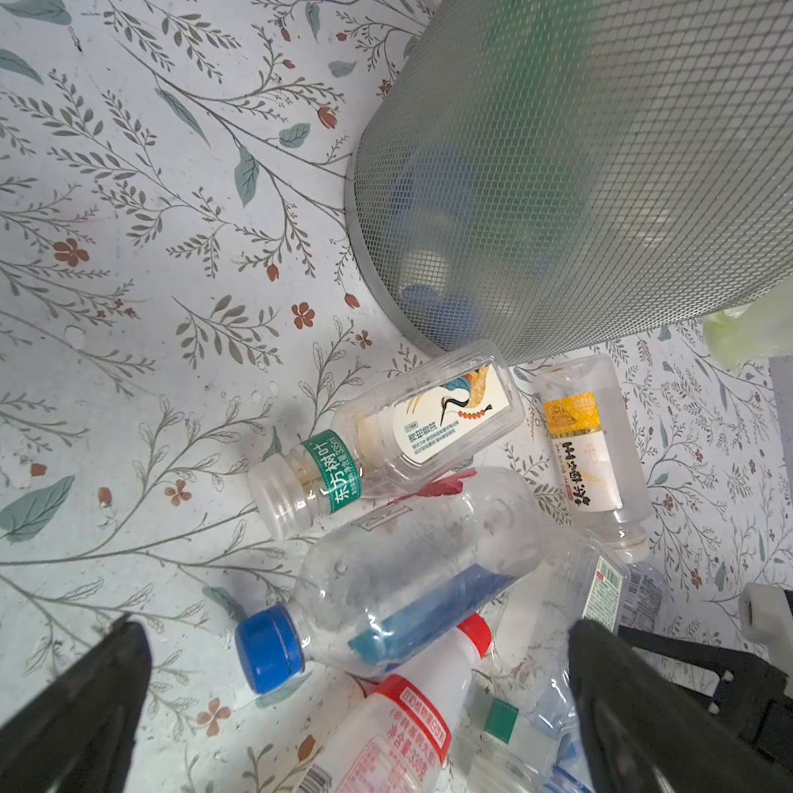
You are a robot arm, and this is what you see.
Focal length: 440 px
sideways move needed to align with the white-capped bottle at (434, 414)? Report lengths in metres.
right: 0.040 m
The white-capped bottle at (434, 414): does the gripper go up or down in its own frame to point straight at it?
down
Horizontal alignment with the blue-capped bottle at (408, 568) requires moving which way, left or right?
right
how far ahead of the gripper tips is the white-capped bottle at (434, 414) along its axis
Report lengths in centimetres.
15.2 cm
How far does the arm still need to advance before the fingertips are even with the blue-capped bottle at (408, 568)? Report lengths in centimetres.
9.5 cm
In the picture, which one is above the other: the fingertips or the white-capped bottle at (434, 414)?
the white-capped bottle at (434, 414)
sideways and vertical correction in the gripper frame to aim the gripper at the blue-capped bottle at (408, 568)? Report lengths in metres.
right: 0.023 m and down: 0.080 m
